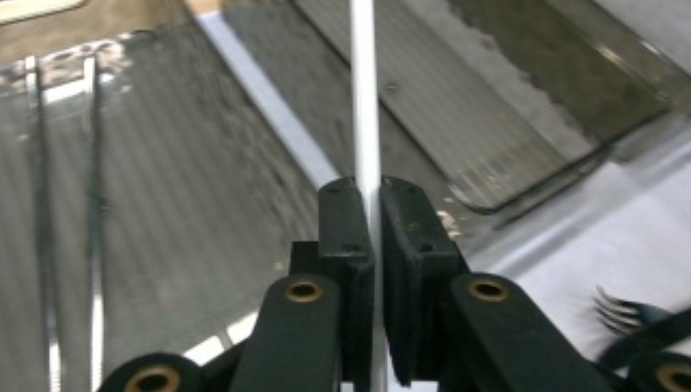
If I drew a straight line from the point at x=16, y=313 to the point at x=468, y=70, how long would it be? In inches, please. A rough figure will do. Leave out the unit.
13
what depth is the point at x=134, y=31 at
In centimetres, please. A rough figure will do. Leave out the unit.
32
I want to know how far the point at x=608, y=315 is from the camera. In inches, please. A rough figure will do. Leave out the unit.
10
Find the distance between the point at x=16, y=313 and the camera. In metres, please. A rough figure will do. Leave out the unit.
0.21
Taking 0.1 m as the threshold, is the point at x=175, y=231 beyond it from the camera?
yes
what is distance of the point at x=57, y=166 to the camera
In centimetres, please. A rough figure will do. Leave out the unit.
26
